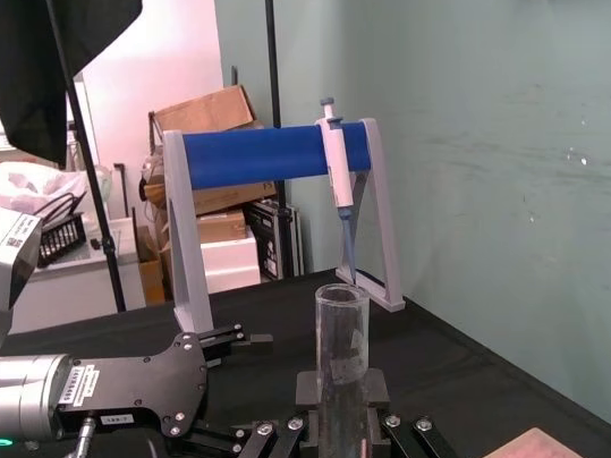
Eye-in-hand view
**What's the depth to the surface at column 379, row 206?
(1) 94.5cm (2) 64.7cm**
2

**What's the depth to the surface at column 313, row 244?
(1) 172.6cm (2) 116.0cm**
1

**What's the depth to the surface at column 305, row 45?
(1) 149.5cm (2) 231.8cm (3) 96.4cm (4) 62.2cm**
1

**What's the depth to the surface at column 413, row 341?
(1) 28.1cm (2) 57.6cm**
2

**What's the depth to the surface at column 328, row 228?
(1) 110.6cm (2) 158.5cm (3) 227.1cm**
2

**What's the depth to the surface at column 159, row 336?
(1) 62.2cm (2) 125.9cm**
1

